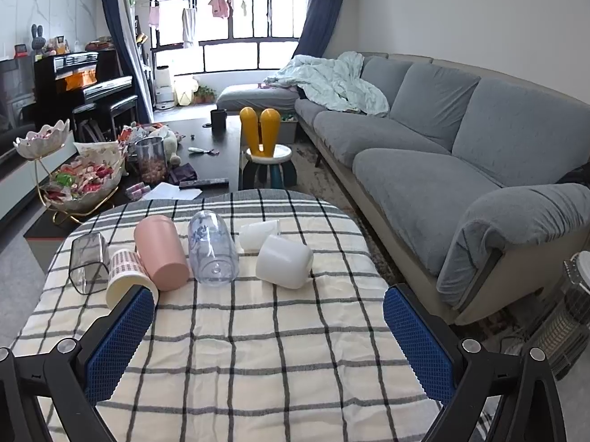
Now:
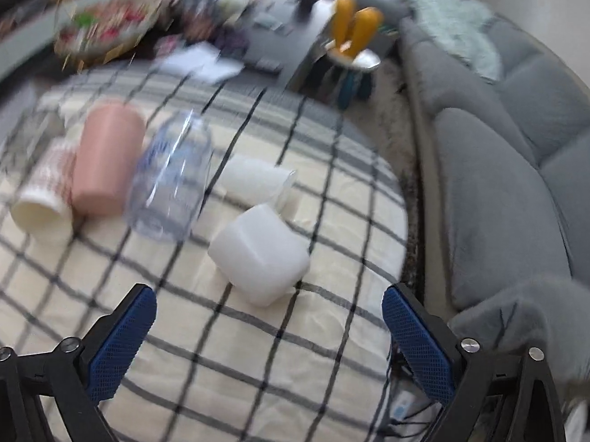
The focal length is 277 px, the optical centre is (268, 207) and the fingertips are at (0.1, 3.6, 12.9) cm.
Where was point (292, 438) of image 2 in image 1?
[365, 352]
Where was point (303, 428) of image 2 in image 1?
[367, 344]
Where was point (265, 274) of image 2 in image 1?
[293, 265]
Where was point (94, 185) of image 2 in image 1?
[165, 261]
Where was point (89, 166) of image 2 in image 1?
[155, 252]
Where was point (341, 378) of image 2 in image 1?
[368, 308]
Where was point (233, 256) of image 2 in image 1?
[271, 264]
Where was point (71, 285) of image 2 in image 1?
[168, 335]
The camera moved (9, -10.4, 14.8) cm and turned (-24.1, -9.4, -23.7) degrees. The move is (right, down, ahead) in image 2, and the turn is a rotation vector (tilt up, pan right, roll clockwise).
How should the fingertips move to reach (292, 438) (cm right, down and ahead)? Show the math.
Same point in image 1: (365, 352)
Lens distortion: too large to triangulate
Depth ≈ 17.2 cm
Right of the camera ≈ 2.1 cm
Down from the camera ≈ 19.4 cm
From the fingertips = (right, down, depth) − fingertips = (2.1, 19.4, 17.2) − (0.1, 3.6, 12.9) = (2.0, 15.8, 4.3) cm
Would the fingertips close on that exact spot? no
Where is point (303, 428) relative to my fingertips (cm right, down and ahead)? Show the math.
Same point in image 1: (367, 344)
Lens distortion: too large to triangulate
Depth ≈ 17.8 cm
Right of the camera ≈ 3.0 cm
Down from the camera ≈ 18.7 cm
From the fingertips = (right, down, depth) − fingertips = (3.0, 18.7, 17.8) − (0.1, 3.6, 12.9) = (2.9, 15.1, 4.9) cm
Would the fingertips close on that exact spot? no
